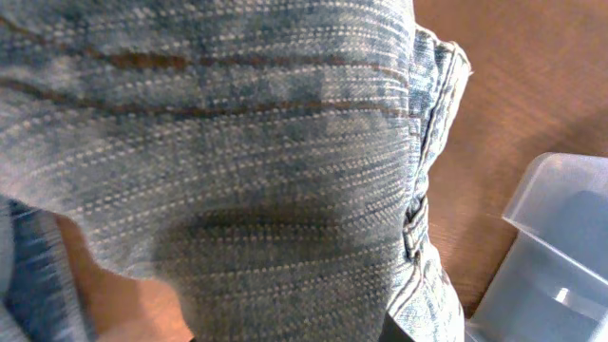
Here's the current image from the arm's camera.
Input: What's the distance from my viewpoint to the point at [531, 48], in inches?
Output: ~9.2 in.
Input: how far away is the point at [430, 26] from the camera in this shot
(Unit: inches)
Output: ~8.4 in.
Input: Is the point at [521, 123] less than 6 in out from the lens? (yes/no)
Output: No.
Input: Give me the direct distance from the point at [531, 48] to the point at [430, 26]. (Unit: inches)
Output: ~3.5 in.
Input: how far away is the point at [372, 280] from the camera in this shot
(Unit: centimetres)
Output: ~6.8 cm.
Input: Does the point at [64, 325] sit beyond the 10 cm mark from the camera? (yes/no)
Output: Yes.
